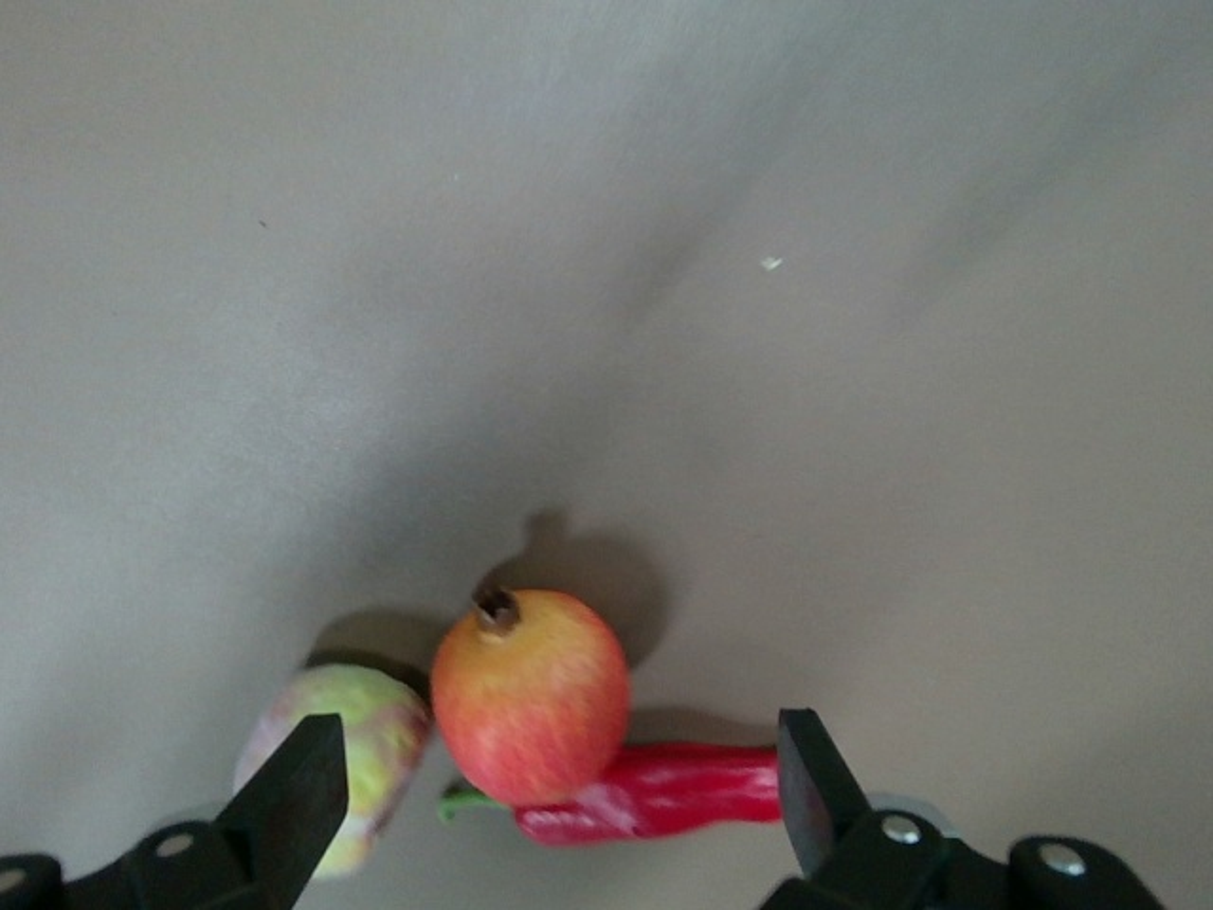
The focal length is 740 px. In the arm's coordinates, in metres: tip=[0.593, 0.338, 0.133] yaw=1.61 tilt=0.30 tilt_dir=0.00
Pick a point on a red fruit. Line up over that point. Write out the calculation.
Red fruit: pixel (527, 681)
Where the gripper would land: (581, 479)
Error right in the picture ≈ -0.019 m
Error up in the picture ≈ -0.058 m
Picture right, in the arm's axes = (cos(yaw), sin(yaw)) = (cos(1.61), sin(1.61)) = (-0.039, 0.999)
Picture up, in the arm's axes = (-sin(yaw), cos(yaw)) = (-0.999, -0.039)
Move = error right × picture right + error up × picture up = -0.019 × (-0.039, 0.999) + (-0.058) × (-0.999, -0.039) = (0.059, -0.017) m
New position = tip + move = (0.593, 0.338) + (0.059, -0.017) = (0.652, 0.321) m
Distance to move = √(0.059² + (-0.017)²) = 0.061 m
Lined up already (within 0.02 m)? 0.061 ≥ 0.02, so no
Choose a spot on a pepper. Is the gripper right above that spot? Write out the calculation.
Pepper: pixel (664, 787)
Where the gripper would land: (581, 479)
Error right in the picture ≈ 0.032 m
Error up in the picture ≈ -0.132 m
Picture right, in the arm's axes = (cos(yaw), sin(yaw)) = (cos(1.61), sin(1.61)) = (-0.039, 0.999)
Picture up, in the arm's axes = (-sin(yaw), cos(yaw)) = (-0.999, -0.039)
Move = error right × picture right + error up × picture up = 0.032 × (-0.039, 0.999) + (-0.132) × (-0.999, -0.039) = (0.131, 0.037) m
New position = tip + move = (0.593, 0.338) + (0.131, 0.037) = (0.724, 0.375) m
Distance to move = √(0.131² + 0.037²) = 0.136 m
Lined up (within 0.02 m)? 0.136 ≥ 0.02, so no
